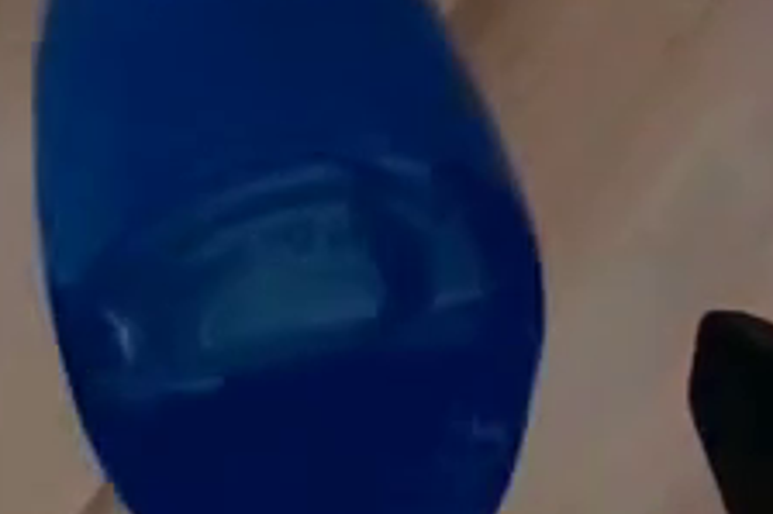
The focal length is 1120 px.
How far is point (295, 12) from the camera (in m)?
0.091
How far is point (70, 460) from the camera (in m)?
0.201
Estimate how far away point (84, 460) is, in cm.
20.0
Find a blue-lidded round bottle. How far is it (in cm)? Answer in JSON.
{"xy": [288, 284], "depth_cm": 8.4}
